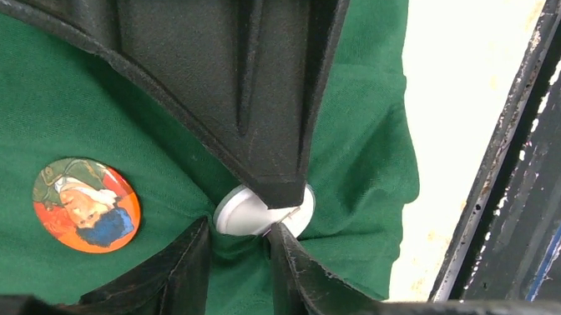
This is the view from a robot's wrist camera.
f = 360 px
Width-wise, the colourful brooch comes in at 46 millimetres.
In the real scene, the silver disc at (241, 214) and the colourful brooch at (86, 205) are separated by 67 millimetres, point to point.
